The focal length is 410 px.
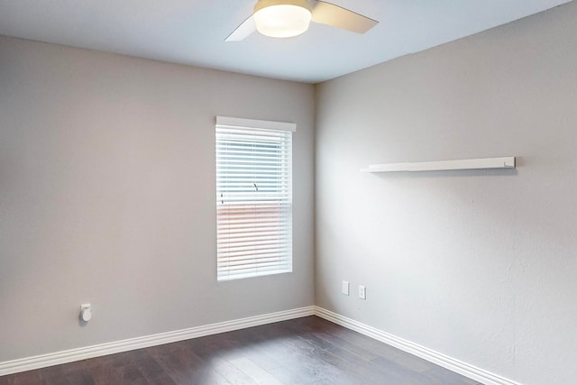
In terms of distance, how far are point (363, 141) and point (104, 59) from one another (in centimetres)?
229

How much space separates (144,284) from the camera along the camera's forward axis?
3.45 meters

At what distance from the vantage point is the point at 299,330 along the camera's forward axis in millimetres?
3855

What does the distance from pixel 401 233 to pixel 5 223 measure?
9.79ft

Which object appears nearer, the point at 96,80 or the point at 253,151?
the point at 96,80

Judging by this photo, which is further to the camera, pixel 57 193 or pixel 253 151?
pixel 253 151

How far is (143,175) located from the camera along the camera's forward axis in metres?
3.44

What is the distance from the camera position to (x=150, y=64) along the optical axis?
11.4ft

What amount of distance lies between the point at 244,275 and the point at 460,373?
201cm

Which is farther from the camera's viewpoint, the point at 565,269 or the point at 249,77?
the point at 249,77

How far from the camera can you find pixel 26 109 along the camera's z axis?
300 cm

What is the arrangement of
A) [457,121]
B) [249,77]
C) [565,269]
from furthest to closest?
[249,77] → [457,121] → [565,269]

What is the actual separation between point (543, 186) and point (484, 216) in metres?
0.42

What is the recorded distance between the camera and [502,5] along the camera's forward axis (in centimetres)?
242

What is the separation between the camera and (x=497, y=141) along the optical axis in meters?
2.74

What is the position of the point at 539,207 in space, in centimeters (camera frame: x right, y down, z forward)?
(154, 9, 253)

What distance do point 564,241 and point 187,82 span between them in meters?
3.06

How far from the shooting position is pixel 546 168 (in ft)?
8.20

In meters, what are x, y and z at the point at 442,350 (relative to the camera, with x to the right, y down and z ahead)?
(1.15, 1.18, 3.09)

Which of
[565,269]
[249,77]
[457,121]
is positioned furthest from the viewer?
[249,77]

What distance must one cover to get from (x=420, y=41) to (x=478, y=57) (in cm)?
42

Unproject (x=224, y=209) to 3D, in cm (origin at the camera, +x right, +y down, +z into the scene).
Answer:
(-60, 16, 389)

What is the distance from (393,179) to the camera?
3.48 m
